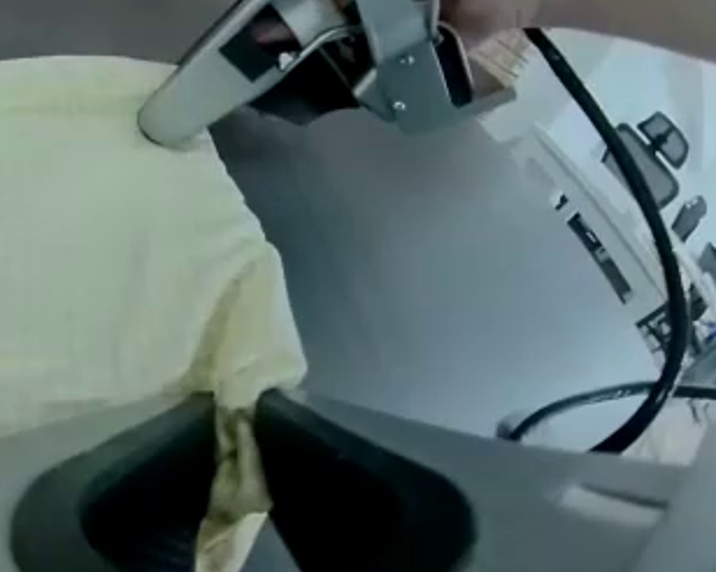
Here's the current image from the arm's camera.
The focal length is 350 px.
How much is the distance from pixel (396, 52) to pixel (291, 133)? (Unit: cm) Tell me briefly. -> I'd say 12.5 cm.
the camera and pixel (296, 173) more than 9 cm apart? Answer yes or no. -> yes
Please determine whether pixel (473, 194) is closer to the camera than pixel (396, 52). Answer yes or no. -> no
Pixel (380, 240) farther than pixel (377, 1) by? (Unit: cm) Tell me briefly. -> 11.2 cm, approximately.
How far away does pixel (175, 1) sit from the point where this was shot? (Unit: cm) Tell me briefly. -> I'd estimate 28.3 cm.
